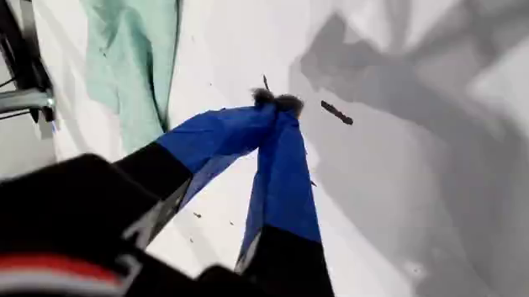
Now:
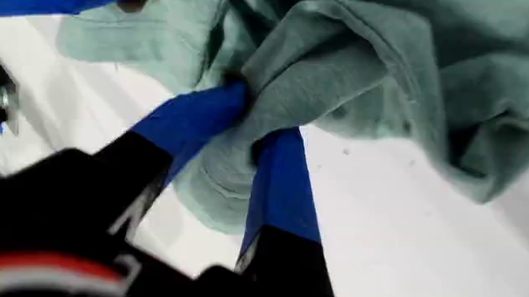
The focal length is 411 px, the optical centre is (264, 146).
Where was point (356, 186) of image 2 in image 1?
[174, 72]
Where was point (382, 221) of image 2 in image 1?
[194, 106]
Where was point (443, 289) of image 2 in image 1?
[239, 170]
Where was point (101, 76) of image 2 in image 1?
[61, 36]
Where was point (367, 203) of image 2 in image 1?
[183, 88]
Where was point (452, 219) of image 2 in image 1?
[225, 80]
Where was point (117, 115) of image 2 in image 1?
[74, 72]
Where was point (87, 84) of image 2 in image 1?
[58, 48]
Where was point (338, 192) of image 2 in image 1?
[167, 84]
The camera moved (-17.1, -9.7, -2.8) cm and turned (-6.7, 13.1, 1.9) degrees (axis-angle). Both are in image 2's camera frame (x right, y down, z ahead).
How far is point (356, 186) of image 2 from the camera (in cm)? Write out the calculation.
Match in image 1: (174, 72)
Lens distortion: small
With the camera's turn undone = (174, 72) rotated by (6.7, -13.1, -1.9) degrees = (60, 17)
Disparity in x = 60 - 356 = -296 px
Pixels from centre = 60 - 264 = -204 px
Depth = (focal length × move right - pixels from centre × move ahead) / disparity = (411 × (-17.1) - (-204) × (-2.8)) / (-296) = (-7028.1 - 571.2) / (-296) = -7599.3 / (-296) = 25.7 cm
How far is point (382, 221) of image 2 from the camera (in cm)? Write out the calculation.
Match in image 1: (194, 106)
Lens distortion: small
With the camera's turn undone = (194, 106) rotated by (6.7, -13.1, -1.9) degrees = (87, 56)
Disparity in x = 87 - 382 = -295 px
Pixels from centre = 87 - 264 = -177 px
Depth = (focal length × move right - pixels from centre × move ahead) / disparity = (411 × (-17.1) - (-177) × (-2.8)) / (-295) = (-7028.1 - 495.6) / (-295) = -7523.7 / (-295) = 25.5 cm
